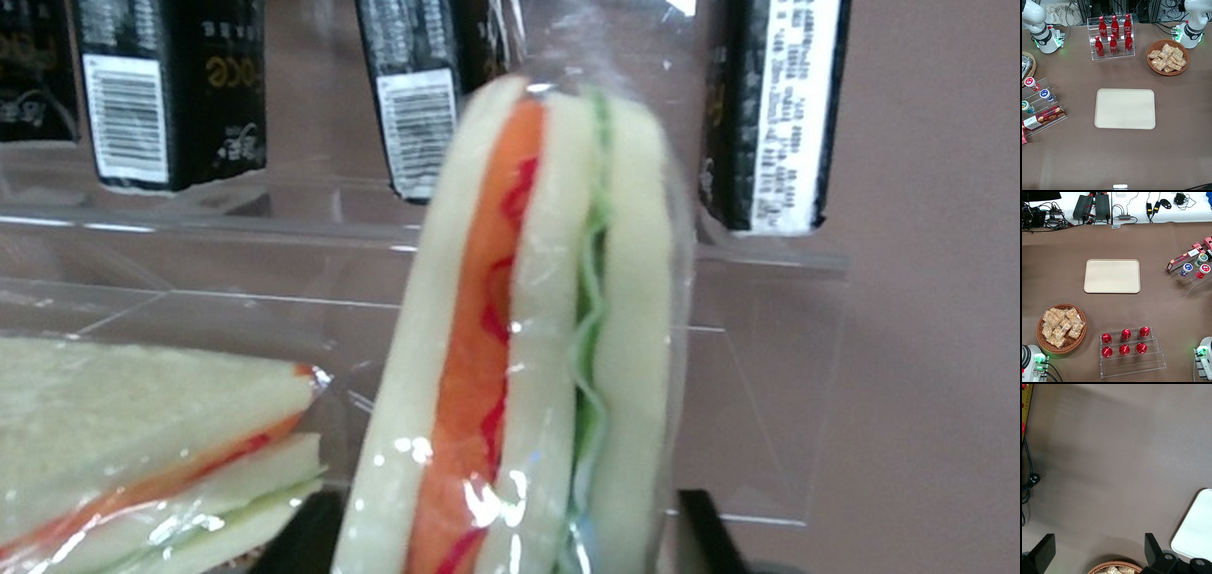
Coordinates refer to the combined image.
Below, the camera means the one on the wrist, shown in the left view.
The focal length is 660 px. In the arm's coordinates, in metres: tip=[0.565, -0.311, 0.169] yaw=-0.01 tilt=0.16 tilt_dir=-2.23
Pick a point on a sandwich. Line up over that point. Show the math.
Sandwich: at (514, 416)
Where the gripper would land: (572, 295)
Gap right in the image ≈ 0.008 m (measured in the arm's xy plane; from this camera angle, the point appears left of the landing spot)
Gap up in the image ≈ 0.040 m (measured in the arm's xy plane; from this camera angle, the point appears below the landing spot)
Image right, in the arm's axes = (cos(yaw), sin(yaw)) = (cos(-0.01), sin(-0.01)) = (1.000, -0.010)
Image up, in the arm's axes = (-sin(yaw), cos(yaw)) = (0.010, 1.000)
Move = gap right × image right + gap up × image up = 0.008 × (1.000, -0.010) + 0.040 × (0.010, 1.000) = (0.008, 0.040) m
New position = tip + move = (0.565, -0.311) + (0.008, 0.040) = (0.573, -0.271) m
Length of the move = √(0.008² + 0.040²) = 0.041 m
Lined up before the move (within 0.02 m)? 0.041 ≥ 0.02, so no
